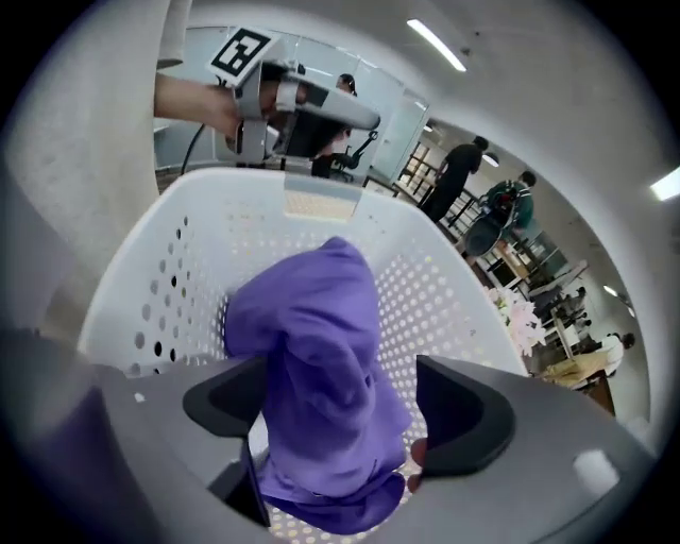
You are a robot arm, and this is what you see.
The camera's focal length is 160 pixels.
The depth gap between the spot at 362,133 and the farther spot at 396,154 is 4 feet.
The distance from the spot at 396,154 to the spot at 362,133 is 5 feet.
